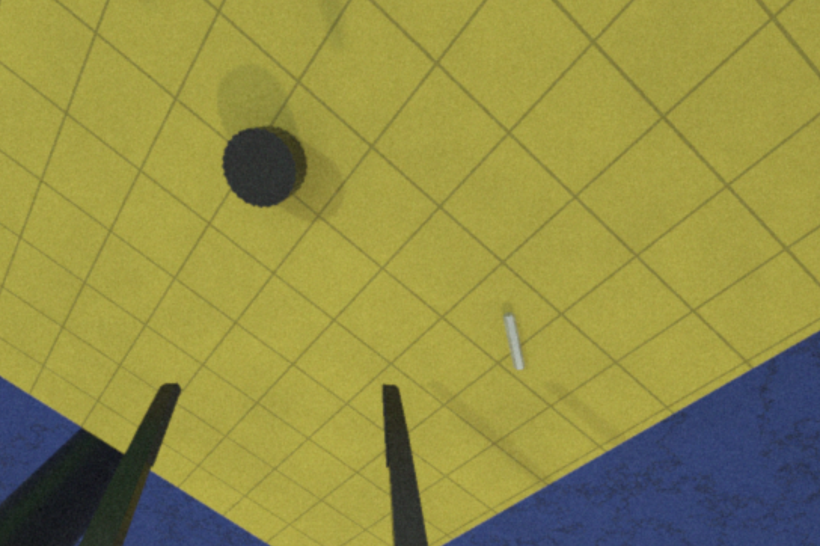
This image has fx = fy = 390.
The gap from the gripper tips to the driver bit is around 13.1 centimetres.
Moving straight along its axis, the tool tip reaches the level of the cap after 8.9 centimetres.
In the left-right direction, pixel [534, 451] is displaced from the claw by 13.4 centimetres right.
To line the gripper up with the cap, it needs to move 1.5 centimetres left.
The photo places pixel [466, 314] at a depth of 21.0 centimetres.
